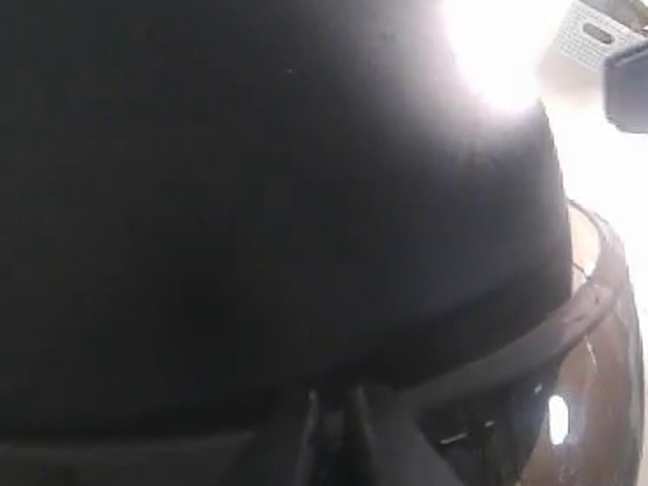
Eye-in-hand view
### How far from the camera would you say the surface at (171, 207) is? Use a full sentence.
Along the camera's viewing axis, the surface at (171, 207) is 0.138 m out.

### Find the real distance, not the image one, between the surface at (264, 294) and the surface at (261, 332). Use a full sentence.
The vector from the surface at (264, 294) to the surface at (261, 332) has a length of 0.006 m.

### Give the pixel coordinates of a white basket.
(595, 21)

